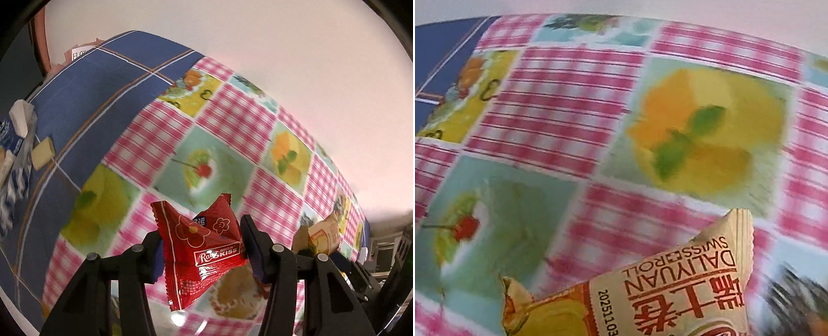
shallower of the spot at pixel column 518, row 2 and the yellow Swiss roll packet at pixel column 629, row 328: the yellow Swiss roll packet at pixel column 629, row 328
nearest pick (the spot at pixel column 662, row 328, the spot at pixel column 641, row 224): the spot at pixel column 662, row 328
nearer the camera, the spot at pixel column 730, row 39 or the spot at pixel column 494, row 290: the spot at pixel column 494, row 290
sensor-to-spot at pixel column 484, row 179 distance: 26.3 centimeters
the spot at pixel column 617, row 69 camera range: 29.4 centimeters
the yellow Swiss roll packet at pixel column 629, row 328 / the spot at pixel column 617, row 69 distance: 23.8 centimeters
